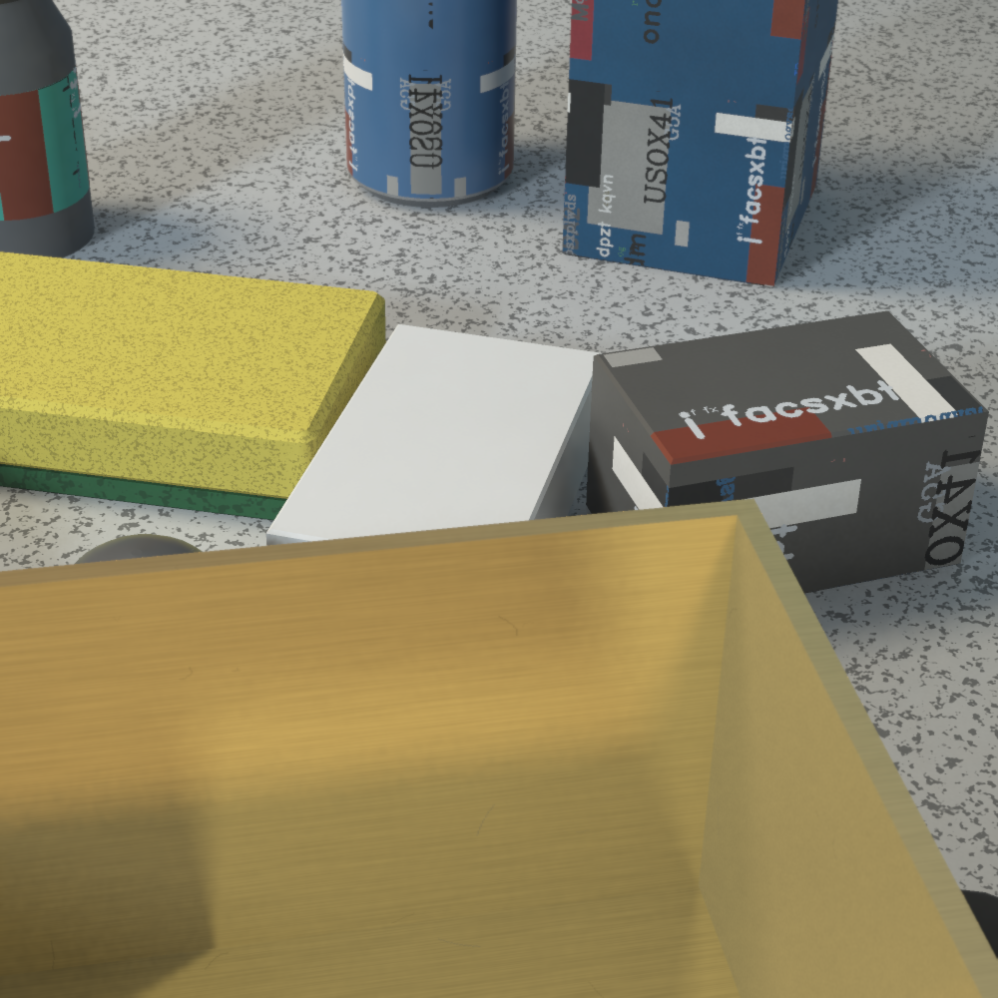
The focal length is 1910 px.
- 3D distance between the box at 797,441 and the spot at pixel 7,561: 0.181 meters
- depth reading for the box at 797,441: 0.406 meters
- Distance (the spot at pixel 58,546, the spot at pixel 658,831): 0.171 meters
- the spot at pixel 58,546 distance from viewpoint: 0.443 meters
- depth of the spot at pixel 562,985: 0.333 meters
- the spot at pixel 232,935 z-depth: 0.337 meters
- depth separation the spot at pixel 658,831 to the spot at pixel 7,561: 0.095 meters
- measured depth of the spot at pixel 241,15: 0.728 meters
